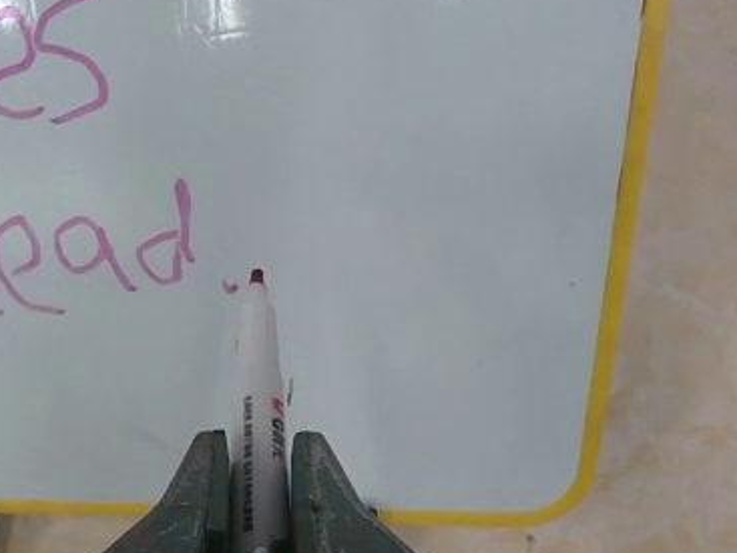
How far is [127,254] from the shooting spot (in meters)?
0.266

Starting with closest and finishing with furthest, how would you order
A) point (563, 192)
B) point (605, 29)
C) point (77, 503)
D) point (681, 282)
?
point (605, 29) → point (563, 192) → point (77, 503) → point (681, 282)

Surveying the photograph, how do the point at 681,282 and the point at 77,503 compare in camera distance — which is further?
the point at 681,282

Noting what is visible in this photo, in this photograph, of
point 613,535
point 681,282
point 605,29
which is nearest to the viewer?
point 605,29

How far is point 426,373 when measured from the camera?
0.285m

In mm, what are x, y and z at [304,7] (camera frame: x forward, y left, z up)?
(234, 18, 71)

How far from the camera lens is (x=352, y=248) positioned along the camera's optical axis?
264mm

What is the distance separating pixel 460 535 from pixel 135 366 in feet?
0.461

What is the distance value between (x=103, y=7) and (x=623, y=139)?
0.148m

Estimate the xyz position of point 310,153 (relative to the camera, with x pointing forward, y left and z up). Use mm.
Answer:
(252, 17, 35)

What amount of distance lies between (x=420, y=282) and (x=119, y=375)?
0.345 feet

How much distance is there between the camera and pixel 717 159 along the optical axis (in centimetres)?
38.9

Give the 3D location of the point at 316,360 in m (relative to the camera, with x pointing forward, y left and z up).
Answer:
(0.282, 0.018, -0.028)

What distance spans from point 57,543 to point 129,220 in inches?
5.92

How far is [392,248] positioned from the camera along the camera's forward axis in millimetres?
265

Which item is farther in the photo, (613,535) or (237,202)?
(613,535)

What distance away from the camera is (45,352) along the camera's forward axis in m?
0.281

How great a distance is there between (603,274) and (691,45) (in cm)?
18.7

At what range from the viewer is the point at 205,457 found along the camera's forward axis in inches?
4.62

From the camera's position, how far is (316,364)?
0.283 meters

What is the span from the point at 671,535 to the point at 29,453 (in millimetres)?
241

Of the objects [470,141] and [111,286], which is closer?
[470,141]

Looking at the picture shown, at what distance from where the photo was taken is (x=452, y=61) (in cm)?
24.0
